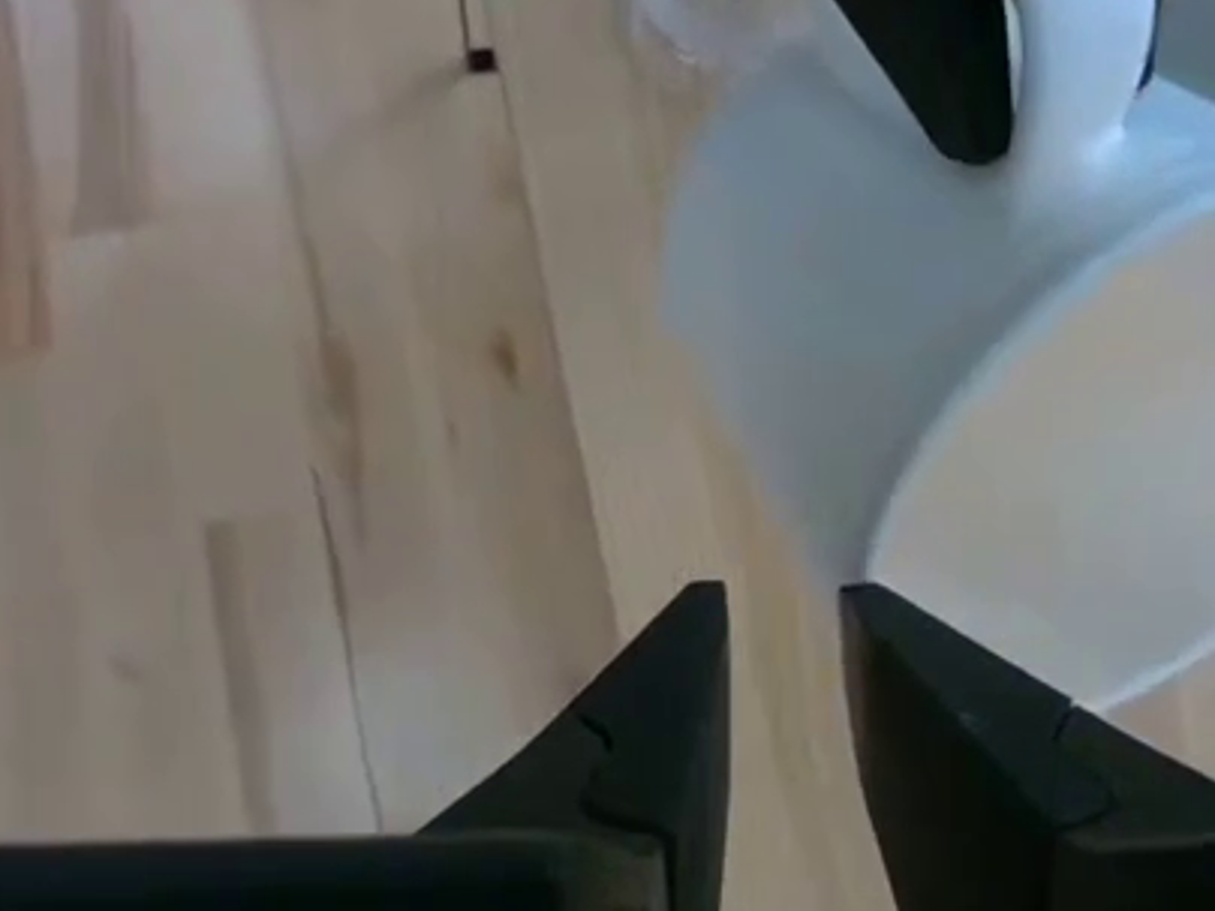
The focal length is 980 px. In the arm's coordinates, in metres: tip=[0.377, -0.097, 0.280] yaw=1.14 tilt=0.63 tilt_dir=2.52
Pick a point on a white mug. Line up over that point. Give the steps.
White mug: at (1072, 359)
Spot straight below the gripper: (643, 697)
Offset right in the picture: about 0.031 m
Offset up in the picture: about 0.032 m
Picture right, in the arm's axes = (cos(yaw), sin(yaw)) = (cos(1.14), sin(1.14)) = (0.418, 0.909)
Picture up, in the arm's axes = (-sin(yaw), cos(yaw)) = (-0.909, 0.418)
Move = offset right * picture right + offset up * picture up = 0.031 * (0.418, 0.909) + 0.032 * (-0.909, 0.418) = (-0.016, 0.042) m
Target = tip + move = (0.377, -0.097) + (-0.016, 0.042) = (0.361, -0.055) m
Length of the move = sqrt((-0.016)^2 + 0.042^2) = 0.045 m
Already lined up (within 0.02 m)? 0.045 >= 0.02, so no
